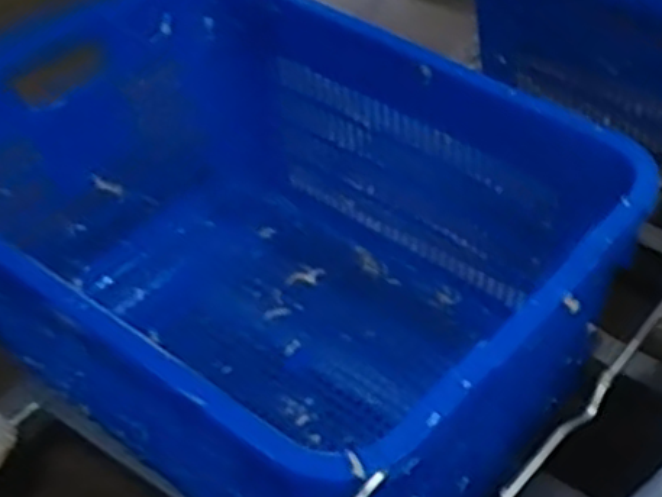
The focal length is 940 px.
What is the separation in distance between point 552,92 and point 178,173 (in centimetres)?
48.2

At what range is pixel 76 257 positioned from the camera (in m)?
1.112

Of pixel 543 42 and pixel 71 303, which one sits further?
pixel 543 42

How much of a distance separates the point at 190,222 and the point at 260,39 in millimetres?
243

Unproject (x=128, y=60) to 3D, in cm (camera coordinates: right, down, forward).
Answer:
(-21.4, -20.5, 109.6)

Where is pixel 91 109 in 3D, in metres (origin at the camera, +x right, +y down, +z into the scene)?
(-0.249, -0.149, 1.083)

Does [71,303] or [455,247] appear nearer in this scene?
[71,303]

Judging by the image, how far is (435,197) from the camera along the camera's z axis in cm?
109.0

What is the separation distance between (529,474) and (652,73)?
0.603m

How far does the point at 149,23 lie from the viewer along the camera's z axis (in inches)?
43.28

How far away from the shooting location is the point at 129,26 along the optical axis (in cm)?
108.9

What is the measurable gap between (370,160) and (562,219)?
300mm

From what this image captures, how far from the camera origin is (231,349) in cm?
105.5

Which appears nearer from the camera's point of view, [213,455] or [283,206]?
[213,455]

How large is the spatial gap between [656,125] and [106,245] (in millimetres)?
655

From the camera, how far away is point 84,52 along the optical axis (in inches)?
40.82

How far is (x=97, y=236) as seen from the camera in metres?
1.134

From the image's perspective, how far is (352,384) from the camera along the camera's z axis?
1.004m

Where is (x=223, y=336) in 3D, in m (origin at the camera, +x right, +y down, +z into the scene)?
(-0.112, 0.096, 1.064)

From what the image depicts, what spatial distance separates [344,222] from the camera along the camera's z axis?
119.7 centimetres

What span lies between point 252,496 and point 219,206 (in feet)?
1.764

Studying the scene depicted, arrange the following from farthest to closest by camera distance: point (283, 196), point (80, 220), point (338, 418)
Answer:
point (283, 196), point (80, 220), point (338, 418)

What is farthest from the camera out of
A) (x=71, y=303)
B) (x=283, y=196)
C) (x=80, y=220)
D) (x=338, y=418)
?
(x=283, y=196)
